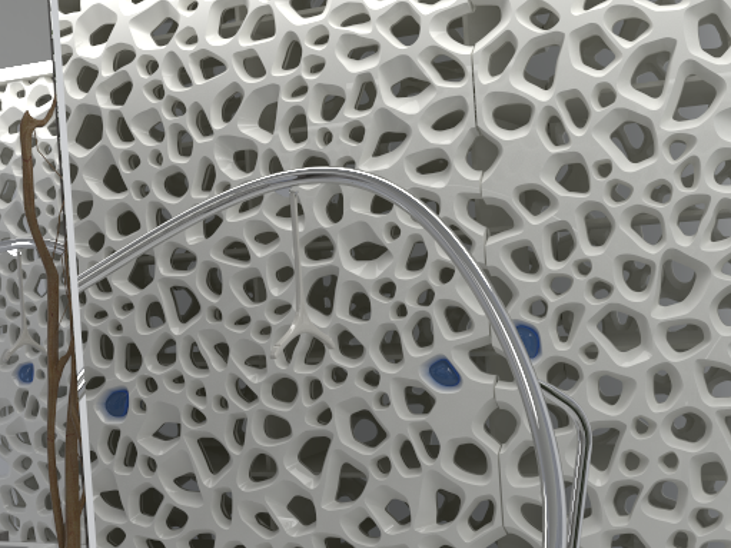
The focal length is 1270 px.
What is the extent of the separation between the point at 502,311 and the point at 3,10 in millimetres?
1622

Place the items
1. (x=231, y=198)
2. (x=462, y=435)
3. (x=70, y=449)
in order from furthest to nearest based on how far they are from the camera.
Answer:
(x=462, y=435) → (x=231, y=198) → (x=70, y=449)

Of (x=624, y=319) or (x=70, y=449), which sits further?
(x=624, y=319)

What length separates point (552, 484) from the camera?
10.7 ft

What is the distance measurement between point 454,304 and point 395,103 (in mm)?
806

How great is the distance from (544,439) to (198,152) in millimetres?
2407

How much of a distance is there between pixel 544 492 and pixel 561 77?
75.9 inches

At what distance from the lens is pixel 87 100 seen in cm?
545

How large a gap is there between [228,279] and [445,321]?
93 centimetres

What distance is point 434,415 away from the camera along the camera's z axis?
4.90 m

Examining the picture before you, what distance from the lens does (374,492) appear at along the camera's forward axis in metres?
5.01

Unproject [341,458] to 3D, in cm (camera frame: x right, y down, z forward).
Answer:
(-10, 74, 508)

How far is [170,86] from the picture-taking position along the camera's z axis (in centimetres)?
531

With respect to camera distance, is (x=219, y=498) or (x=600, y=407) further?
(x=219, y=498)

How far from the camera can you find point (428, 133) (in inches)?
193

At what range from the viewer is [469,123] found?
4.82 m

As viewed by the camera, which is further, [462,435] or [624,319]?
[624,319]

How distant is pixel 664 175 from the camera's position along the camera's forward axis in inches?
180

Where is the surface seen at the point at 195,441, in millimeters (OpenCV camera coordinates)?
(-723, 712, 5342)

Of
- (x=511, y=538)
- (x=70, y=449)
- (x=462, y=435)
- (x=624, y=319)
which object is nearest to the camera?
(x=70, y=449)

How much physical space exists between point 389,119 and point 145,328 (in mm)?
1406

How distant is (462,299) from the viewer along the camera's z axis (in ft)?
15.9

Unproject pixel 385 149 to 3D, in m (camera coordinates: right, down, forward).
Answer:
(0.09, -0.60, 6.20)
